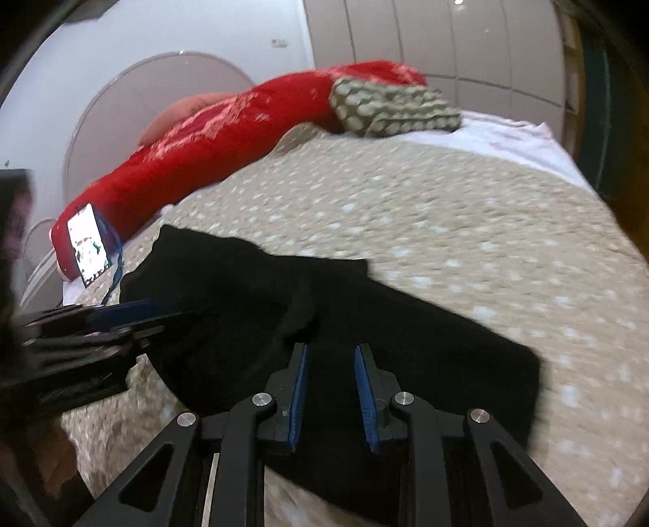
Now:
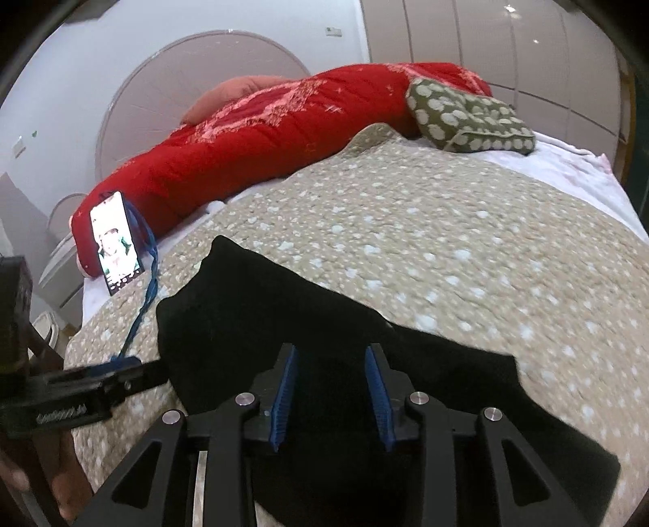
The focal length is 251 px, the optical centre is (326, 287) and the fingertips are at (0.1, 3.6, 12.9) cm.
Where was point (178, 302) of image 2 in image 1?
[135, 271]
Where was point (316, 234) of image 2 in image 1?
[238, 214]
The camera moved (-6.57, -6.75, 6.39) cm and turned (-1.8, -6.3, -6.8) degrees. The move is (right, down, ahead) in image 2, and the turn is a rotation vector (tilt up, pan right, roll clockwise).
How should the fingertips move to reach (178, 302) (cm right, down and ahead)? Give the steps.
Match in image 1: (135, 271)
Lens distortion: too large to triangulate
Depth: about 20.5 cm
Right of the camera: about -13.9 cm
Down from the camera: about 1.4 cm
Offset = (right, down, depth) - fingertips = (-13.9, 1.4, 20.5) - (0.1, 3.6, 12.9) = (-14.0, -2.2, 7.6) cm
Between the fingers? no
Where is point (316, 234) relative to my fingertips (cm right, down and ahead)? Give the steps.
Match in image 1: (238, 214)
Lens distortion: too large to triangulate
Depth: about 28.3 cm
Right of the camera = (x - centre x) * depth / focal length = (316 - 326) * 28.3 / 251 = -1.1 cm
Down from the camera = (y - centre y) * depth / focal length = (234 - 287) * 28.3 / 251 = -6.0 cm
Offset = (right, down, depth) - fingertips = (-1.1, -6.0, 28.3) - (0.1, 3.6, 12.9) = (-1.2, -9.6, 15.4) cm
Between the fingers? no
